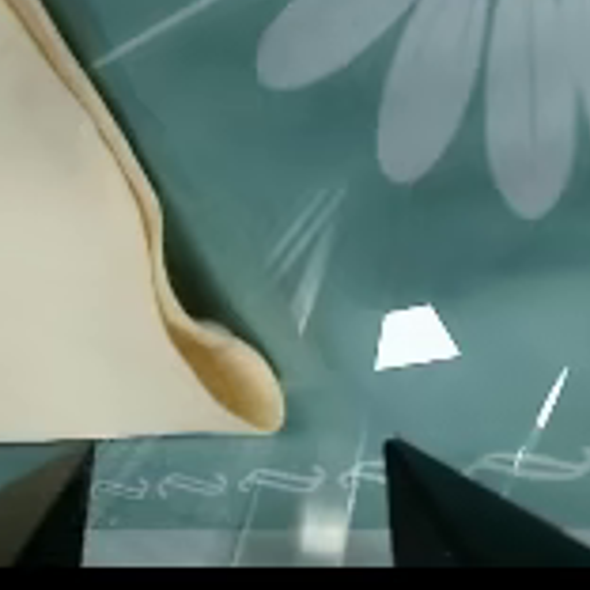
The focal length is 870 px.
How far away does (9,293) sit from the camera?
225 millimetres

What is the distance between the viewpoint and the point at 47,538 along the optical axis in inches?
6.12

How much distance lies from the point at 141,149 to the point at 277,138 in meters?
0.034

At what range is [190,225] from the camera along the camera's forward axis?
190 millimetres

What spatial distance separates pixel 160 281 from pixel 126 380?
0.145 feet

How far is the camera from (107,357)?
0.226 m

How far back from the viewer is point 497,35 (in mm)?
137

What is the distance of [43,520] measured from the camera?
15.2 cm

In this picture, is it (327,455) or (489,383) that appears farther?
(327,455)

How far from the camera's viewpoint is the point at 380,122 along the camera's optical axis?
154 millimetres

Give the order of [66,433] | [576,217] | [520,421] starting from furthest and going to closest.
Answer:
[66,433]
[520,421]
[576,217]

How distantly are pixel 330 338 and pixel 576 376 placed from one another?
0.169 ft

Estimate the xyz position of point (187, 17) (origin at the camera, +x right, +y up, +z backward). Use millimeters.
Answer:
(-20, 51, -158)

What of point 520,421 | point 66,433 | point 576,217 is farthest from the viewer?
point 66,433

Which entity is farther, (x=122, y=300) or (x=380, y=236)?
(x=122, y=300)

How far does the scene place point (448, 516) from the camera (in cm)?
15.7

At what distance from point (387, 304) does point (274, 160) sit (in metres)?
0.038

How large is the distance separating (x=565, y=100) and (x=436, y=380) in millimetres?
70

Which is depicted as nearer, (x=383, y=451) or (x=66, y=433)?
(x=383, y=451)

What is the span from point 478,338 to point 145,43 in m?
0.087

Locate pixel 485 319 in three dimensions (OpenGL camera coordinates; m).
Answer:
(0.037, -0.005, -0.171)

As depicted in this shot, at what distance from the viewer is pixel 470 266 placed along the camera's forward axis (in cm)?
16.5

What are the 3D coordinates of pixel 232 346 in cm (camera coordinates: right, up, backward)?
(-1.5, -1.2, -20.4)
